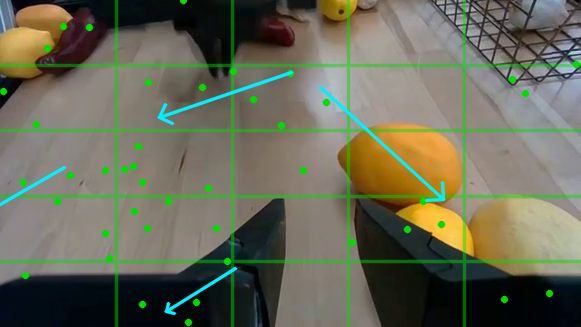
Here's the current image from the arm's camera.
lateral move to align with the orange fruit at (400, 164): right by 6 centimeters
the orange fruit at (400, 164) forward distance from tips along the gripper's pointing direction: 7 centimeters
